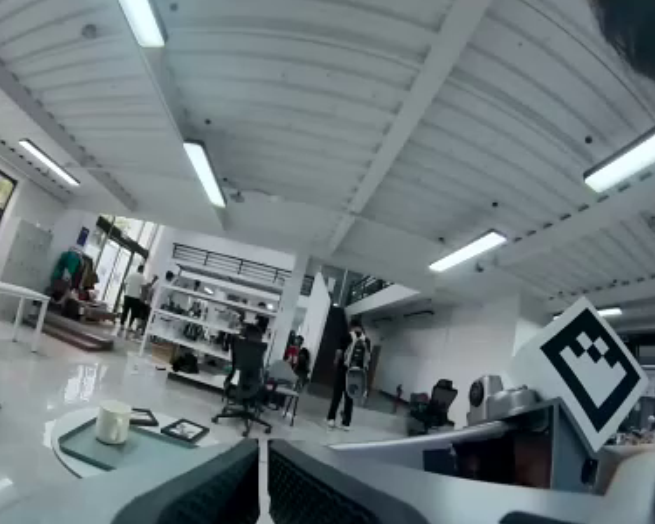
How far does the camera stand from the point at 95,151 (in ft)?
8.974

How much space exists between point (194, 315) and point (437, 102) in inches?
157.84

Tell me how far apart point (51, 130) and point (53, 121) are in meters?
0.113

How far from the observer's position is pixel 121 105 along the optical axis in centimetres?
206.1

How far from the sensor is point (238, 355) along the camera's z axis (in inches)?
96.92

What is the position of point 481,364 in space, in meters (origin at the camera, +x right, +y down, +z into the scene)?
(2.767, 1.658, 4.289)

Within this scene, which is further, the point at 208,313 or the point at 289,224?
the point at 289,224

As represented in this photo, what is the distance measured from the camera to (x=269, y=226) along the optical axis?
14.736ft

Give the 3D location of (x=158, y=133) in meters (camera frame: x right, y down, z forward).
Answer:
(-1.779, -1.524, 2.493)

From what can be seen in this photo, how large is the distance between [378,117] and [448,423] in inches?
182.18

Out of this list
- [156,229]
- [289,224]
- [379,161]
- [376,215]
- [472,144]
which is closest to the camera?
[472,144]

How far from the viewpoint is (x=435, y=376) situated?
4832mm

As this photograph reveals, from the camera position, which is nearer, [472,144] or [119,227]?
[472,144]

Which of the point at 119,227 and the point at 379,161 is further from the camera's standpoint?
the point at 119,227

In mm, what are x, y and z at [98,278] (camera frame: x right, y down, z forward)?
(-4700, 158, 4232)

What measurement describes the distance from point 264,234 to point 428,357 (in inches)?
157.85

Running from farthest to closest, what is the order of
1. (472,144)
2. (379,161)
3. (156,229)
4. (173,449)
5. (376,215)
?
(156,229) > (376,215) > (379,161) > (472,144) > (173,449)

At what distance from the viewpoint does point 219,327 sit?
3.674m

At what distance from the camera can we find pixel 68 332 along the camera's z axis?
3.051m

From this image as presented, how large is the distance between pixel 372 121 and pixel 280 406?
12.208ft

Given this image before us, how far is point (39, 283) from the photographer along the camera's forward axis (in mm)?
3234

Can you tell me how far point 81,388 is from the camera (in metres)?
1.696

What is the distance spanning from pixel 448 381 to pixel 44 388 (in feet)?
18.224
